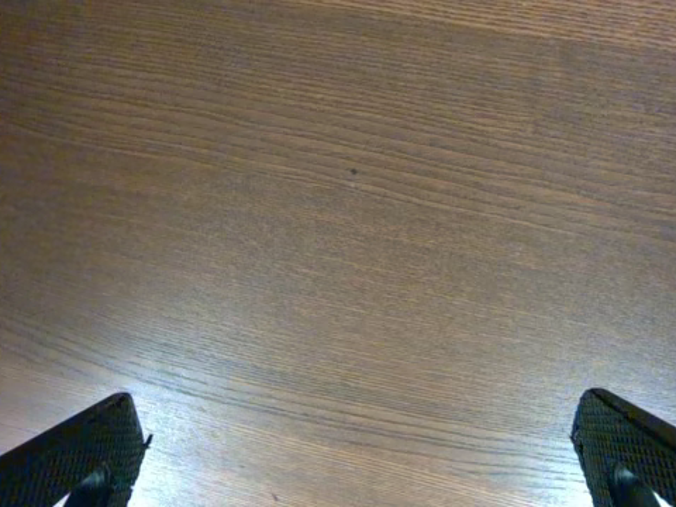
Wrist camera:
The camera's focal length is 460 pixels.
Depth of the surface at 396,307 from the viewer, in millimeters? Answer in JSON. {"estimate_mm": 292}
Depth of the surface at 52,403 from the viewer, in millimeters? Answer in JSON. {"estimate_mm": 362}
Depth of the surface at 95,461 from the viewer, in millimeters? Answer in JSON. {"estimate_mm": 81}
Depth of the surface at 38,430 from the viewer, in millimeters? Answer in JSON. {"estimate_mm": 370}
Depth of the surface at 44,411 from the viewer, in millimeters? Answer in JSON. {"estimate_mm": 365}
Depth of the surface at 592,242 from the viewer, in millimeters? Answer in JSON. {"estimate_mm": 260}
